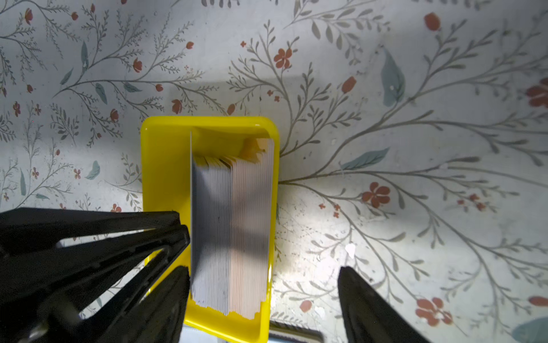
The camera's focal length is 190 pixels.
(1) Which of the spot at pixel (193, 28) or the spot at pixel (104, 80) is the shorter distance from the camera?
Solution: spot at pixel (193, 28)
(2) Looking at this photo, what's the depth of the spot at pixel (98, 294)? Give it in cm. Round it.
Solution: 12
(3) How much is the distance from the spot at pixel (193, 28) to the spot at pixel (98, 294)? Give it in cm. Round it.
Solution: 19
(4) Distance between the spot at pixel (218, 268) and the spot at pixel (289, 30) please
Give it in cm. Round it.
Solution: 15
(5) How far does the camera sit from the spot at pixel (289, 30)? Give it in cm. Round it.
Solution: 13
